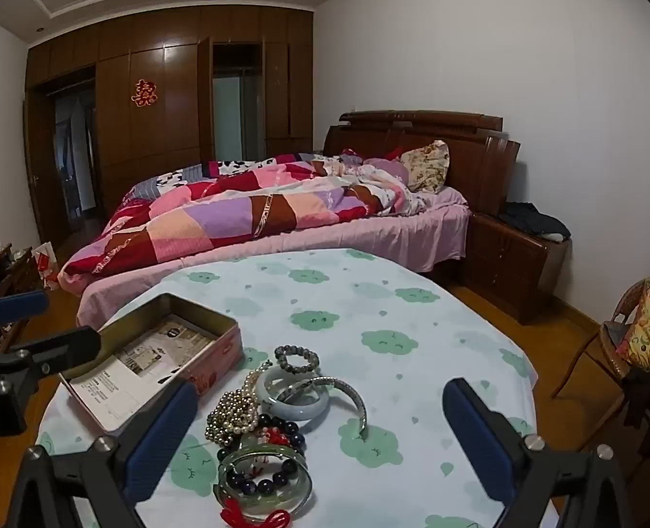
Q1. The spot at (73, 402) vs the spot at (445, 230): is the first one nearer the camera?
A1. Yep.

Q2. How much greater is the camera distance to the spot at (173, 95) than to the spot at (369, 216)? Tell me briefly.
A2. Roughly 4.0 ft.

Q3. How far does the spot at (455, 65) lie from the point of view of this shot? Answer in a sentence.
A3. The depth is 5.4 ft.

Q4. Compute the depth of the spot at (234, 369) in camera coordinates. Tell me briefly.
A4. Depth: 1.0 ft.

